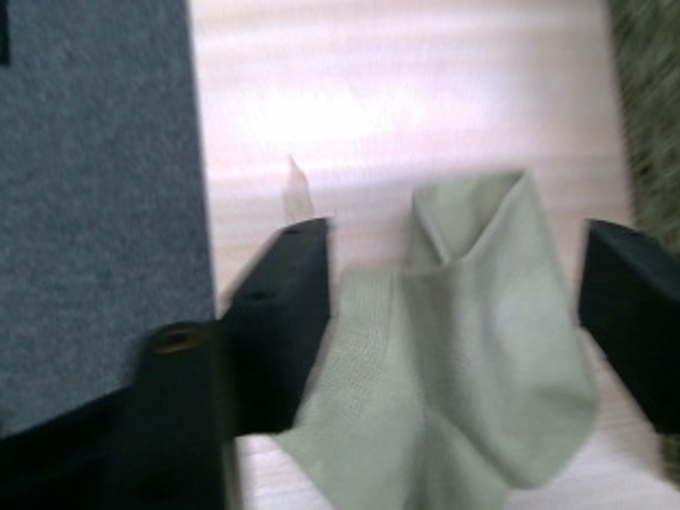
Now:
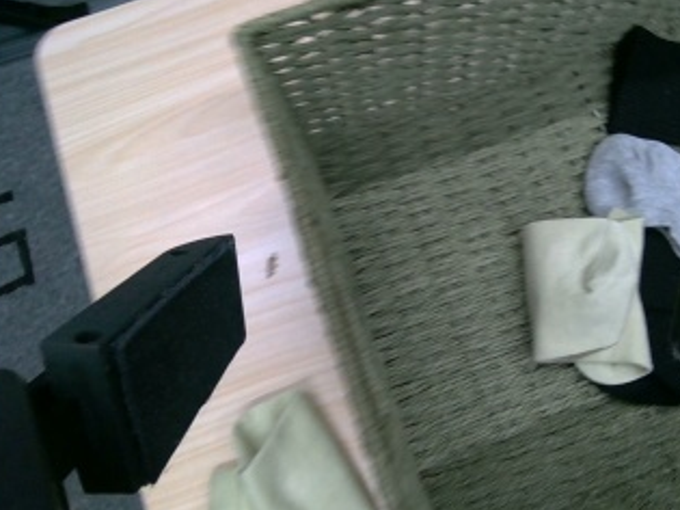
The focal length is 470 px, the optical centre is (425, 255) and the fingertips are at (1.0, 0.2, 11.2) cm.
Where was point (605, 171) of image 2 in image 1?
out of view
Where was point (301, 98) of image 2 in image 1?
out of view
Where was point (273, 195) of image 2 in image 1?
out of view
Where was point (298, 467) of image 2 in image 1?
[516, 290]
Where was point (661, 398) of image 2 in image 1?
out of view
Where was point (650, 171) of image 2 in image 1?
out of view
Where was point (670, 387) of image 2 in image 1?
out of view
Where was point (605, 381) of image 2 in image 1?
out of view
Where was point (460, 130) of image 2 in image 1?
out of view
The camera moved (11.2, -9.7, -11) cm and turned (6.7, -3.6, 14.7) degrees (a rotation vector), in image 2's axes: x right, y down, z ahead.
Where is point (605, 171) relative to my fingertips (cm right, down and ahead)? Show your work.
Match in image 1: out of view, so can't triangulate
Estimated depth ≈ 28.4 cm
Right of the camera = (x − centre x) × depth / focal length = (605 − 425) × 28.4 / 470 = 10.9 cm
Down from the camera = (y − centre y) × depth / focal length = (171 − 255) × 28.4 / 470 = -5.1 cm
Offset = (right, down, depth) − fingertips = (10.9, -5.1, 28.4) − (1.0, 0.2, 11.2) = (9.9, -5.3, 17.2) cm
Is that point where the fingertips would close? no
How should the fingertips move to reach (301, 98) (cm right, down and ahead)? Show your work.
Match in image 1: out of view, so can't triangulate
Estimated depth ≈ 24.6 cm
Right of the camera = (x − centre x) × depth / focal length = (301 − 425) × 24.6 / 470 = -6.5 cm
Down from the camera = (y − centre y) × depth / focal length = (98 − 255) × 24.6 / 470 = -8.2 cm
Offset = (right, down, depth) − fingertips = (-6.5, -8.2, 24.6) − (1.0, 0.2, 11.2) = (-7.5, -8.4, 13.4) cm
Is that point where the fingertips would close? no
